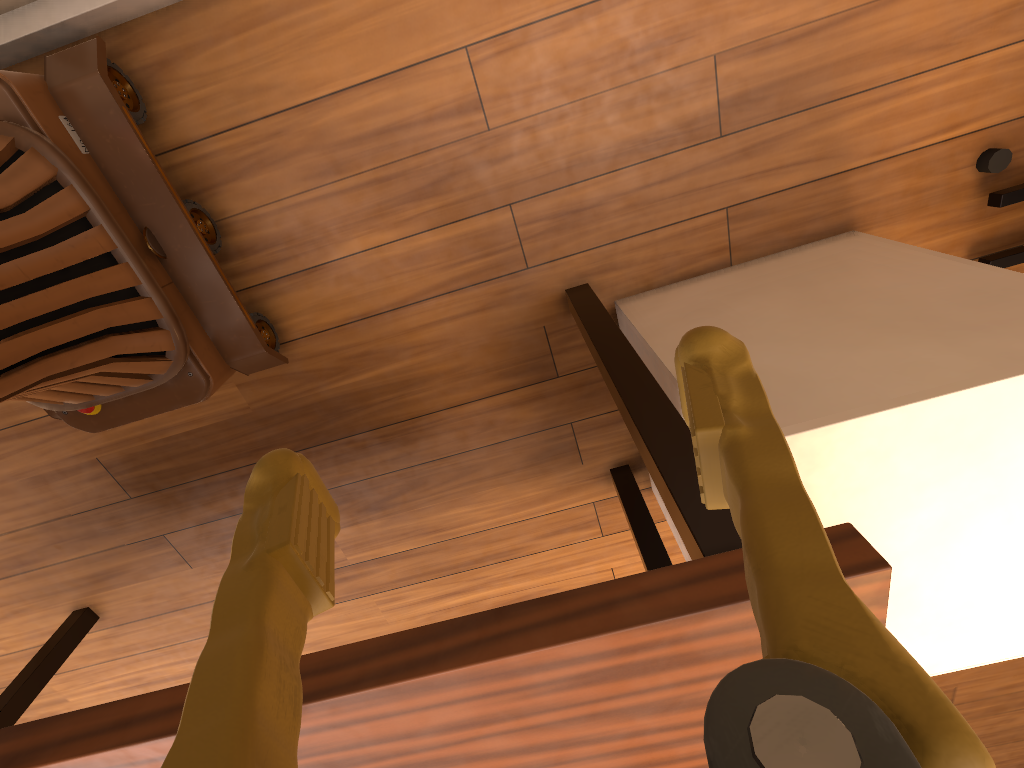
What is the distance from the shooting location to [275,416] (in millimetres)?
1109

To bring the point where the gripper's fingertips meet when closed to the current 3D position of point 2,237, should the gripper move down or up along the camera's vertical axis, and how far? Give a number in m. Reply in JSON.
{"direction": "up", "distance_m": 0.193}

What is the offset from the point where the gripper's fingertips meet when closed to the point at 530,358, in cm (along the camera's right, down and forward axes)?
(4.6, -7.0, 93.9)

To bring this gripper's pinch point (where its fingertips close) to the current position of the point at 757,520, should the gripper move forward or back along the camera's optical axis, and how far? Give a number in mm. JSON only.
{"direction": "back", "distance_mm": 62}

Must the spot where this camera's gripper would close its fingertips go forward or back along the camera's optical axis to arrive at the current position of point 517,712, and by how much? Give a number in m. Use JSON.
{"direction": "forward", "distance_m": 0.209}

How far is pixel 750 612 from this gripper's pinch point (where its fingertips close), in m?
0.267

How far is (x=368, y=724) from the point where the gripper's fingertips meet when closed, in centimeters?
32.3

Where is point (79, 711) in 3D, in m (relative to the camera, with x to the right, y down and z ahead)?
(-0.340, 0.258, 0.378)

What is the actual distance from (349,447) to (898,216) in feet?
4.219

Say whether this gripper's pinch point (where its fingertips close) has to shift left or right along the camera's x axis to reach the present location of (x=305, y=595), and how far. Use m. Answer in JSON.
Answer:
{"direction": "left", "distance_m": 0.041}

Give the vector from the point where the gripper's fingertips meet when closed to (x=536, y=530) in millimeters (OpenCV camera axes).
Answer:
(71, 387, 1175)

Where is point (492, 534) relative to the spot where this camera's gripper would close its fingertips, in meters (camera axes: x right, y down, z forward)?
(-0.049, 0.397, 1.174)

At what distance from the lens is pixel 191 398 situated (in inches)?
33.94

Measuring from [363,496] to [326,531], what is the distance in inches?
46.31

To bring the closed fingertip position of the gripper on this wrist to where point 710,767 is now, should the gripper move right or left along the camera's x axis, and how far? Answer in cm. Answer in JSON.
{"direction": "right", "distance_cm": 2.4}

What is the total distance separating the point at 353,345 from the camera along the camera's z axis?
3.408 feet

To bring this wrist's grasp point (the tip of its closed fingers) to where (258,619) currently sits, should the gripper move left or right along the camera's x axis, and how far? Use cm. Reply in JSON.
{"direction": "left", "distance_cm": 4.2}

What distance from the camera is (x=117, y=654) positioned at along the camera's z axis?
1.457 meters

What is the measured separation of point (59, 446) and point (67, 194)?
74.7 centimetres

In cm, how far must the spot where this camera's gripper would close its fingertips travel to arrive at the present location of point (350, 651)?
30.7
